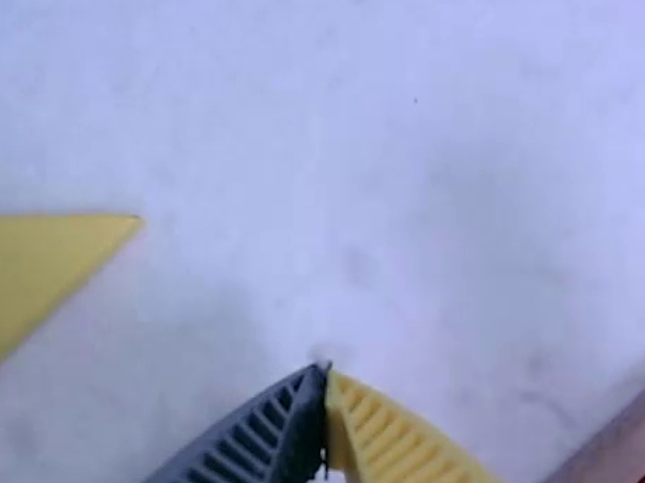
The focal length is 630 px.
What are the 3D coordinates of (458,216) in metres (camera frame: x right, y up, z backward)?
(0.035, 0.006, -0.160)

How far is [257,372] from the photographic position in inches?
5.85

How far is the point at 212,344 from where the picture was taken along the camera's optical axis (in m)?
0.149

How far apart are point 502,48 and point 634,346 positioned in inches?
3.35

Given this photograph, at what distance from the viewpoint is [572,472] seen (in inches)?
5.90

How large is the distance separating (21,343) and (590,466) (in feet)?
0.446

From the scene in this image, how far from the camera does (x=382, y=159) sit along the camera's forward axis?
161 mm

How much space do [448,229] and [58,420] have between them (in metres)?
0.101

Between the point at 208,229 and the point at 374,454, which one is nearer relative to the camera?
the point at 374,454

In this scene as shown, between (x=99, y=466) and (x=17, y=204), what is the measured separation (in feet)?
0.205

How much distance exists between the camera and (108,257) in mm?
149

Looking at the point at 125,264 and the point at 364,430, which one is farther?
the point at 125,264

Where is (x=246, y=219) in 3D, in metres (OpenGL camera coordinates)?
(-0.018, 0.005, -0.155)

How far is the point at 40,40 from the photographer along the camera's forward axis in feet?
0.524

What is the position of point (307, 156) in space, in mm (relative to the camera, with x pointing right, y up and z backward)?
(-4, 21, -159)

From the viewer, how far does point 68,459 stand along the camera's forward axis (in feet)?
0.466

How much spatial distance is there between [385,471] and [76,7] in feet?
0.435

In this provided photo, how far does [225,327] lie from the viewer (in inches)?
5.90

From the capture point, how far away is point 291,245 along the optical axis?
0.155 meters

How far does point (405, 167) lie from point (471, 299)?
0.122ft

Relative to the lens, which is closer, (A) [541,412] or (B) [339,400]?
(B) [339,400]
